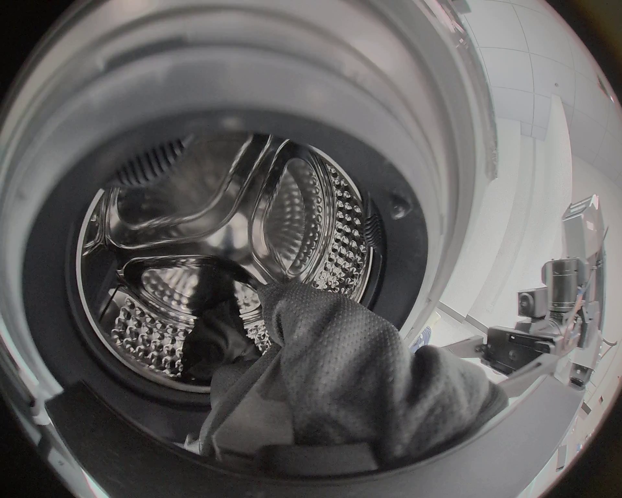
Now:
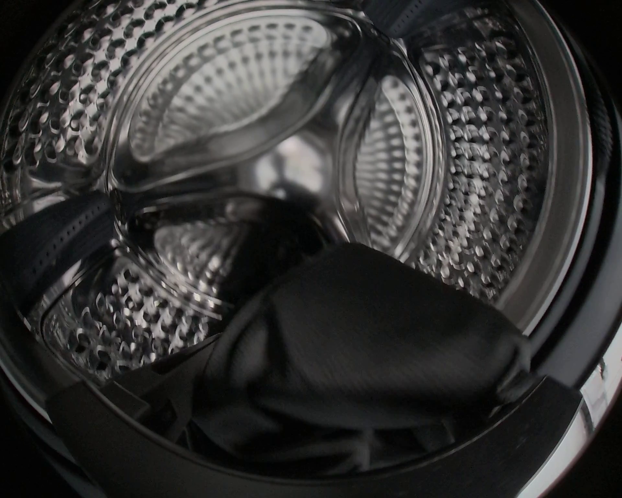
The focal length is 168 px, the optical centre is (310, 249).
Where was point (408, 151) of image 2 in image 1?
[305, 210]
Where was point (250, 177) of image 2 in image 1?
[204, 246]
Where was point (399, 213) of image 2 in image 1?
[302, 249]
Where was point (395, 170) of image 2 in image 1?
[295, 223]
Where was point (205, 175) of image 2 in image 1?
[177, 244]
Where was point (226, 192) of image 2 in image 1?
[190, 253]
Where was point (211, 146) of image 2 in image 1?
[179, 229]
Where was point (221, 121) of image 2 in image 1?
[183, 215]
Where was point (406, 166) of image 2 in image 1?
[304, 219]
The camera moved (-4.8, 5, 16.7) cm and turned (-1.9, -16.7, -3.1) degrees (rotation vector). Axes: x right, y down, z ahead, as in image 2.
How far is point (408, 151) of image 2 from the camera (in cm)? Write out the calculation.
Match in image 1: (305, 210)
Lens distortion: too large to triangulate
Estimated depth ~ 22.5 cm
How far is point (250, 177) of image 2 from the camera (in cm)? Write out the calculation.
Match in image 1: (204, 246)
Lens distortion: too large to triangulate
Estimated depth ~ 16.3 cm
